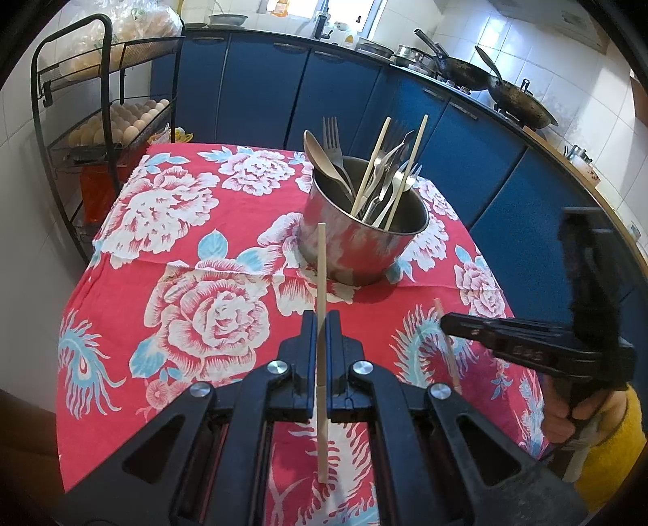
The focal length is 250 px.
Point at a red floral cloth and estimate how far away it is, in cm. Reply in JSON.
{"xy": [197, 280], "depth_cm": 20.4}
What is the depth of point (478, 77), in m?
0.730
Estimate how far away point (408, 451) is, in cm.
4.4
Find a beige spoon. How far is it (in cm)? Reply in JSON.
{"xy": [314, 150], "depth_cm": 20.8}
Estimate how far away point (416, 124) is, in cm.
87.4
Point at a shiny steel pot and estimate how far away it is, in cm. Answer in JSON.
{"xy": [361, 251], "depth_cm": 21.3}
